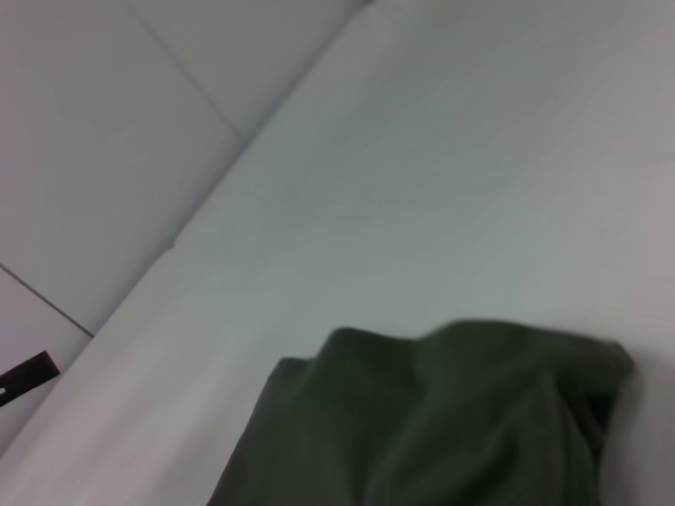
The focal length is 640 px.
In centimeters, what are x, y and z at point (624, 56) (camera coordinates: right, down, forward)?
(22.3, -15.8, 51.2)

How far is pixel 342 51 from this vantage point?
105.8cm

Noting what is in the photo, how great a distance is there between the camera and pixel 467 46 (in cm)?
73.3

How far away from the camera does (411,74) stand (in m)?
0.78

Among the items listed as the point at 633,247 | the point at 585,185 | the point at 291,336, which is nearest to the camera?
the point at 633,247

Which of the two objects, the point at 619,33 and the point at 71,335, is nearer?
the point at 619,33

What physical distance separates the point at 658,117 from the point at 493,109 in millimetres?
177

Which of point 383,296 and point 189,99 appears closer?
point 383,296

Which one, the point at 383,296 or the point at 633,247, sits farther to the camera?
the point at 383,296

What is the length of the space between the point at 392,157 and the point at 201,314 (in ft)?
0.85

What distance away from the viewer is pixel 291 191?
0.76 meters

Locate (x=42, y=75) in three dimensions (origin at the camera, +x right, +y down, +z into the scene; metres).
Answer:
(-0.386, -0.231, 0.828)

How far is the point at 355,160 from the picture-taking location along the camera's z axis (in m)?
0.70

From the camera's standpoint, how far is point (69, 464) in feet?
2.10

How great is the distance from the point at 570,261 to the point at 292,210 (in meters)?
0.39

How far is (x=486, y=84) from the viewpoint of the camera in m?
0.63

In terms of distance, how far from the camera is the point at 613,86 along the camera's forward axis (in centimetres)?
49.2

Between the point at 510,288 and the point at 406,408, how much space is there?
10.0 cm

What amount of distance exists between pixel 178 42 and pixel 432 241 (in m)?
0.63

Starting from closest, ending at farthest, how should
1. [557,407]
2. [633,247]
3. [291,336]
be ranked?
[557,407]
[633,247]
[291,336]

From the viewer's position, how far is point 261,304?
1.992ft

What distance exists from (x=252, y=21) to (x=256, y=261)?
0.51 metres

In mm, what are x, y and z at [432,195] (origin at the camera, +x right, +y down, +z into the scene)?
(77, -51, 546)
